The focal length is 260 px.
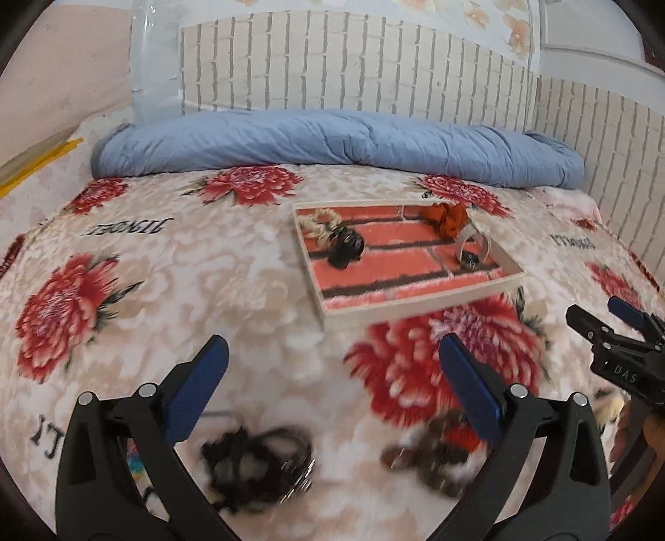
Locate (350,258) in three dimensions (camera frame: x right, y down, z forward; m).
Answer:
(0.025, -0.010, 0.353)

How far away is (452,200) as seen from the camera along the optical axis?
1.917 ft

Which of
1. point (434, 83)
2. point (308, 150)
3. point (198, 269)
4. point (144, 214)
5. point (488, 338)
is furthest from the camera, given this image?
point (434, 83)

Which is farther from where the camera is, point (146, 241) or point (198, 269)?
point (146, 241)

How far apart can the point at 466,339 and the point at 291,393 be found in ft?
0.663

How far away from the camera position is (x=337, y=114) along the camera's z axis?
74.7 centimetres

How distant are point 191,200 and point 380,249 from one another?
16.71 inches

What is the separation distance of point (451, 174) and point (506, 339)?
626 mm

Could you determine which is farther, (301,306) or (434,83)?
(434,83)

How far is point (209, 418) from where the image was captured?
0.174 meters

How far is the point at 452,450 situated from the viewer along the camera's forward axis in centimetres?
15.6

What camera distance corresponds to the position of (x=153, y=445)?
4.1 cm

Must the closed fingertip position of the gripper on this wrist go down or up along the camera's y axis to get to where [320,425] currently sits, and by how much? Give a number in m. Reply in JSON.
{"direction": "down", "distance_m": 0.099}

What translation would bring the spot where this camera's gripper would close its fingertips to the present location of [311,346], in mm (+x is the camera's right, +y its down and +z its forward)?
(-20, 46, 118)

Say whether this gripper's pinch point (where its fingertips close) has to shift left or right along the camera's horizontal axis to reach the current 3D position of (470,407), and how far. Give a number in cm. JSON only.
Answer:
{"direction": "right", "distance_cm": 5.0}

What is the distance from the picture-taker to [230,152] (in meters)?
0.647

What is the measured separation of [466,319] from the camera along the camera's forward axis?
0.289 meters

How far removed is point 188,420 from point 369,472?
161 mm

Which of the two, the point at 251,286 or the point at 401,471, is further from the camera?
the point at 251,286

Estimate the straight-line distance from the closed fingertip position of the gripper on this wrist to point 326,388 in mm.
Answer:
113

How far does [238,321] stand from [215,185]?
0.444 meters

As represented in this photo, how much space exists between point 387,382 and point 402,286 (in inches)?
5.51

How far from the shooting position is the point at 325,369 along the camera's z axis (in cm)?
22.9

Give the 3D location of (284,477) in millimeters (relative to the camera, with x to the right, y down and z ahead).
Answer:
(-36, 158, 140)

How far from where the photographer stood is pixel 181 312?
0.855ft

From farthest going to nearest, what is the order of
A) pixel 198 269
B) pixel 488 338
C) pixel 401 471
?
1. pixel 198 269
2. pixel 488 338
3. pixel 401 471

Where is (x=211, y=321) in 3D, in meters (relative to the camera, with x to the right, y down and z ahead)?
(-0.131, 0.062, 0.253)
